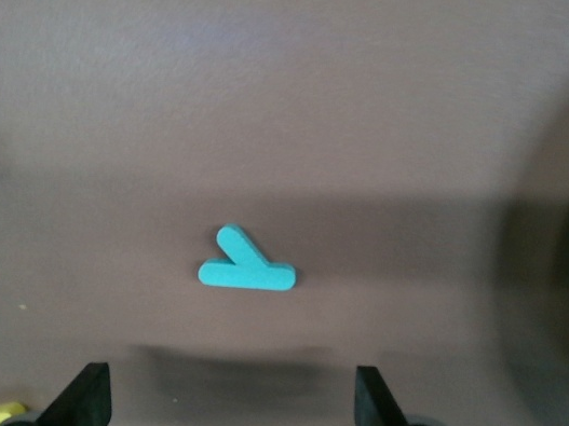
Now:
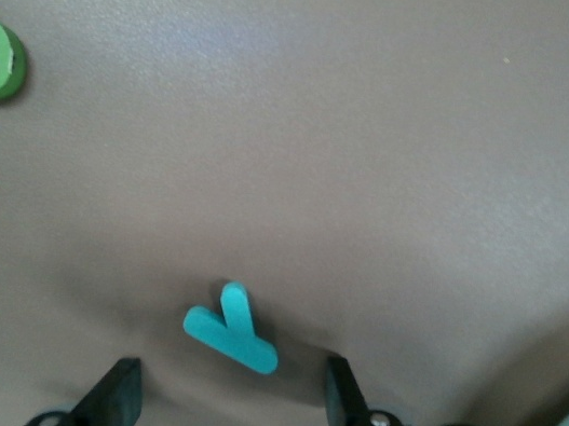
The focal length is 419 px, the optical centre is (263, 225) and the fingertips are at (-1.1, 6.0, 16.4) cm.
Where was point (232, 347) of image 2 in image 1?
[249, 280]
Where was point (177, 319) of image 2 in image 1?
[193, 276]
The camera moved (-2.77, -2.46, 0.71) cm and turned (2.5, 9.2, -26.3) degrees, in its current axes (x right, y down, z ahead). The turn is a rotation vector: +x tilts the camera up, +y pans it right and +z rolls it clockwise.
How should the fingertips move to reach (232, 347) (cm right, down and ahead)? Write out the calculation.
Match in image 1: (249, 280)
Lens distortion: small
Without the rotation = (249, 280) rotated by (-2.5, -9.2, 26.3) degrees = (155, 272)
Shift in x = 155 - 232 = -77 px
Pixels from centre = 155 - 263 = -108 px
Depth = (focal length * move right - pixels from centre * move ahead) / shift = (419 * (-2.77) - (-108) * 0.71) / (-77) = (-1160.63 - (-76.68)) / (-77) = -1083.95 / (-77) = 14.1 cm
Right of the camera = (x - centre x) * depth / focal length = (232 - 263) * 14.1 / 419 = -1.0 cm
Down from the camera = (y - centre y) * depth / focal length = (347 - 225) * 14.1 / 419 = 4.1 cm
From the fingertips = (right, down, depth) - fingertips = (-1.0, 4.1, 14.1) - (-1.1, 6.0, 16.4) = (0.1, -1.9, -2.3) cm
Between the fingers? no
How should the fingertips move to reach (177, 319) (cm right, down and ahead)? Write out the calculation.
Match in image 1: (193, 276)
Lens distortion: small
Without the rotation = (193, 276) rotated by (-2.5, -9.2, 26.3) degrees = (102, 243)
Shift in y = 243 - 319 = -76 px
Pixels from centre = 243 - 225 = 18 px
Depth = (focal length * move down - pixels from centre * move ahead) / shift = (419 * (-2.46) - 18 * 0.71) / (-76) = (-1030.74 - 12.78) / (-76) = -1043.52 / (-76) = 13.7 cm
Right of the camera = (x - centre x) * depth / focal length = (177 - 263) * 13.7 / 419 = -2.8 cm
Down from the camera = (y - centre y) * depth / focal length = (319 - 225) * 13.7 / 419 = 3.1 cm
From the fingertips = (right, down, depth) - fingertips = (-2.8, 3.1, 13.7) - (-1.1, 6.0, 16.4) = (-1.7, -2.9, -2.7) cm
Between the fingers? no
